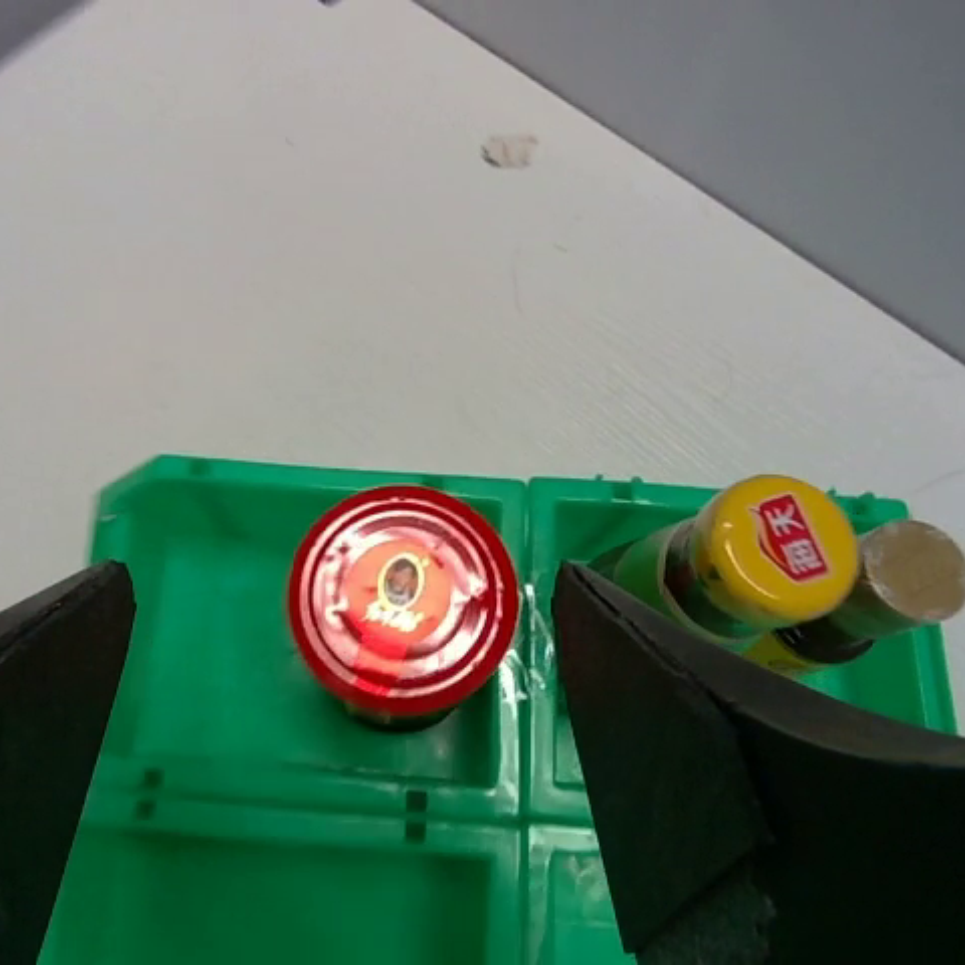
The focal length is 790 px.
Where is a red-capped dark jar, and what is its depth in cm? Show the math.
Pixel: (403, 582)
Edge pixels: (320, 518), (483, 681)
Size in pixels = sqrt((483 - 320)^2 + (681 - 518)^2) = 231 px
Actual size ≈ 6.5 cm
Depth = focal length * actual size / size in pixels = 790 * 6.5 / 231 = 22.2 cm
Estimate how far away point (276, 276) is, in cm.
41.6
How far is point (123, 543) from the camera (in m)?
0.324
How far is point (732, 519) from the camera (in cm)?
17.1
